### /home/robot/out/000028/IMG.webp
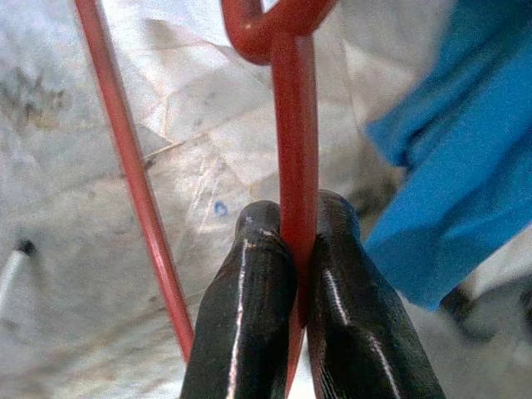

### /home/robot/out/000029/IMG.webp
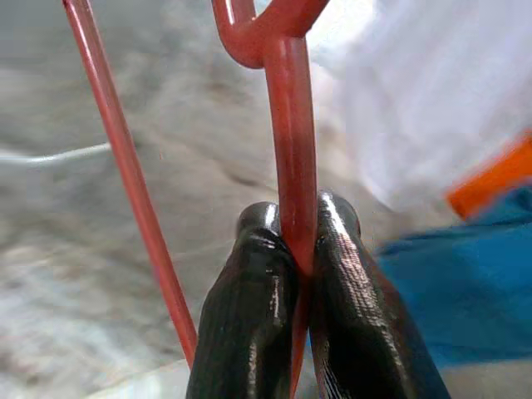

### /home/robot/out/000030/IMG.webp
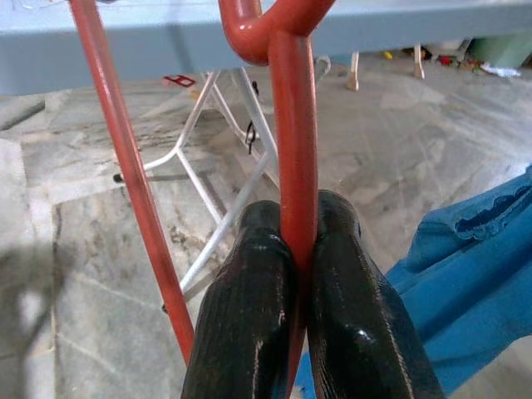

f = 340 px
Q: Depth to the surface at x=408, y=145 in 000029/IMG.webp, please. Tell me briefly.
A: About 79.4 centimetres from the camera.
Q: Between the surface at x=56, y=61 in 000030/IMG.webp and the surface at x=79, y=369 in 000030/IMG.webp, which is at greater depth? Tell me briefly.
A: Probably the surface at x=79, y=369 in 000030/IMG.webp.
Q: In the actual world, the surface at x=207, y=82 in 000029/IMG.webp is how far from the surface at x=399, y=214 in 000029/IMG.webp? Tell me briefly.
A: Just about 63.6 centimetres.
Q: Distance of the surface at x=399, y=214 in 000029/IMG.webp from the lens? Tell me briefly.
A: About 88.8 centimetres from the camera.
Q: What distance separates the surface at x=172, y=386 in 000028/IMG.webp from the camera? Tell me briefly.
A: 66.1 centimetres from the camera.
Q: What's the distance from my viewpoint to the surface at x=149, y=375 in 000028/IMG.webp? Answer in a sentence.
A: It's roughly 66.7 centimetres from the lens.
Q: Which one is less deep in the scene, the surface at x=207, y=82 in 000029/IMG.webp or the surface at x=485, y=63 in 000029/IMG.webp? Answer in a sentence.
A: That's the surface at x=485, y=63 in 000029/IMG.webp.
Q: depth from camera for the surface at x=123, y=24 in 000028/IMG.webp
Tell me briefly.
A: 78.9 centimetres, roughly.
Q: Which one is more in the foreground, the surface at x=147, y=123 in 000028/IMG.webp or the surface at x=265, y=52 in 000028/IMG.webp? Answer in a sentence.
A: The surface at x=265, y=52 in 000028/IMG.webp is nearer the lens.
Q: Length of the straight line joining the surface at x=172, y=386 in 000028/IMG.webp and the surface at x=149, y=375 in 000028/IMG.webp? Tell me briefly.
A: About 5.1 centimetres.
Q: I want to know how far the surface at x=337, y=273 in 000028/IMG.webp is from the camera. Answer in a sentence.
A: The camera is 6.4 centimetres from the surface at x=337, y=273 in 000028/IMG.webp.
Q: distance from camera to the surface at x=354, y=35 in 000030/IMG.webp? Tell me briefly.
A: Around 32.1 centimetres.
